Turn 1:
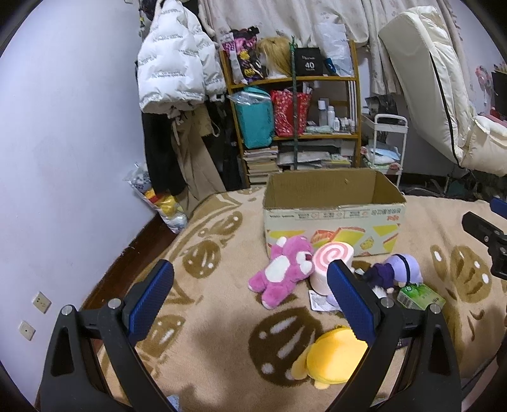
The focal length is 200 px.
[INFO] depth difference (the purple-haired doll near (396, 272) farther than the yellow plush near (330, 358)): 6.6 centimetres
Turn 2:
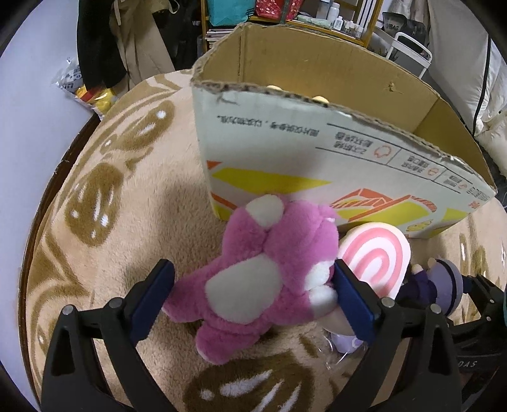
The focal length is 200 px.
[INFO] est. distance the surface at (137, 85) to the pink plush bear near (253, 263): 38.6 centimetres
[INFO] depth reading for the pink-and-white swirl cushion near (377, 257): 9.5 centimetres
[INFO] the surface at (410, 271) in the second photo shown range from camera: 14.3 centimetres
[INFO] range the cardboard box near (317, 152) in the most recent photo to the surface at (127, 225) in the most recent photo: 16.4 centimetres
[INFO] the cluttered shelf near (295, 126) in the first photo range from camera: 89.2 centimetres
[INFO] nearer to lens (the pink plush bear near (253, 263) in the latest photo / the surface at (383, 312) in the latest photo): The surface at (383, 312) in the latest photo
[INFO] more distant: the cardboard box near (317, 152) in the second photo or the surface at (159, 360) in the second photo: The surface at (159, 360) in the second photo
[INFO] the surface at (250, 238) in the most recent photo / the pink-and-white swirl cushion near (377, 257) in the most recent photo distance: 7.6 centimetres
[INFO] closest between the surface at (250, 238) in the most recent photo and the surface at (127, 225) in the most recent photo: The surface at (250, 238) in the most recent photo
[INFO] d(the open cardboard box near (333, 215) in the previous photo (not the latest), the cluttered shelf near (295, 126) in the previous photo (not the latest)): 74.6 centimetres
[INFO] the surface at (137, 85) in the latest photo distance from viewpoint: 27.4 centimetres
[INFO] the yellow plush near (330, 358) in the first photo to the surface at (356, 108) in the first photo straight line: 107.1 centimetres
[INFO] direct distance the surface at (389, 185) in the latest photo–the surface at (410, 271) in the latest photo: 13.5 centimetres
